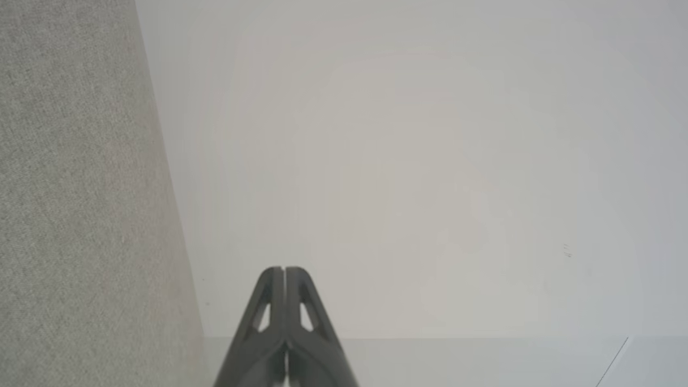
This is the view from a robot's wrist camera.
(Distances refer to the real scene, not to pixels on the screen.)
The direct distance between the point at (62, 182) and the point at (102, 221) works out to 0.045 meters.
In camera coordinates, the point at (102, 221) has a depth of 0.228 meters.
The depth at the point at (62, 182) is 0.189 meters.
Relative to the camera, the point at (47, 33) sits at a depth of 0.184 meters.
